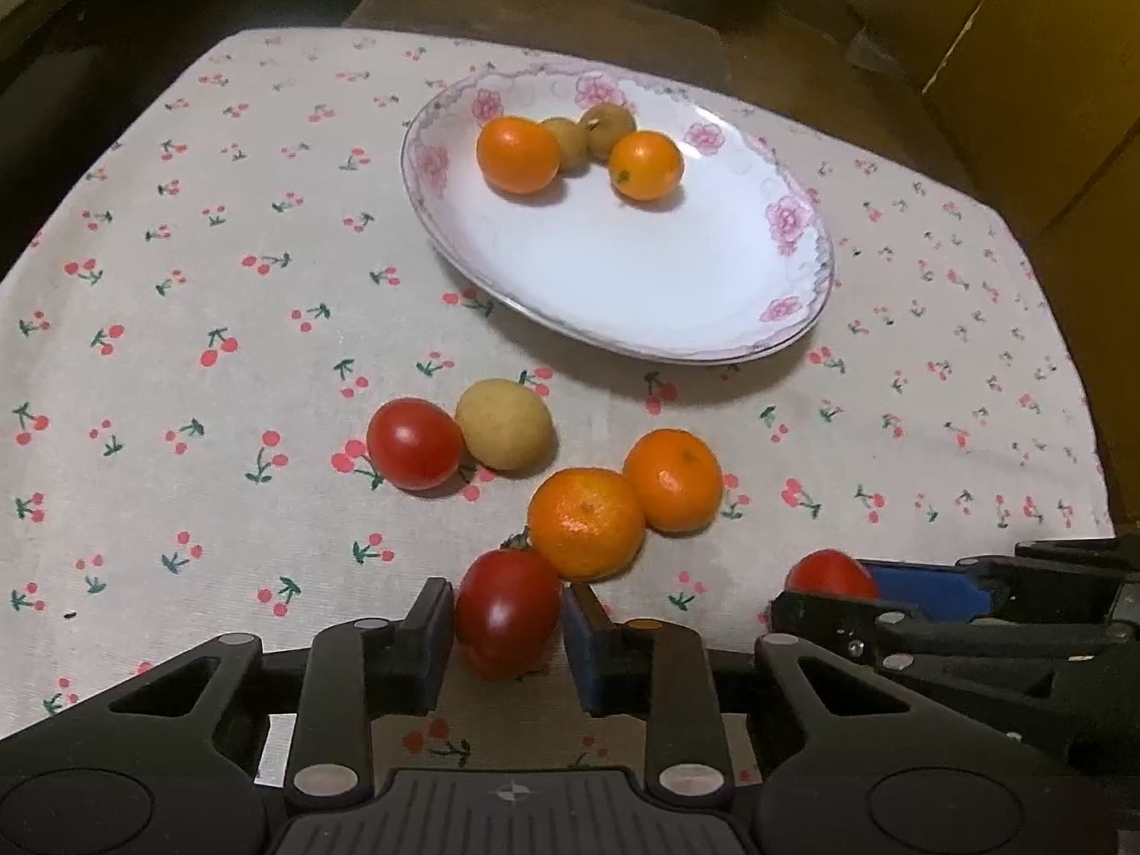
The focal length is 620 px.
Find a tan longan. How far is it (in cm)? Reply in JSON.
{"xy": [506, 425], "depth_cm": 18.6}
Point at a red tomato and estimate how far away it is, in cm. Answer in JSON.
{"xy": [506, 612], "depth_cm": 14.7}
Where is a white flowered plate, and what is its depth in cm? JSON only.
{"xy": [647, 284], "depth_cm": 24.4}
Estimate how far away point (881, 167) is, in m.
0.334
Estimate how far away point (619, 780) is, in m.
0.062
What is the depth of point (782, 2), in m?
1.049
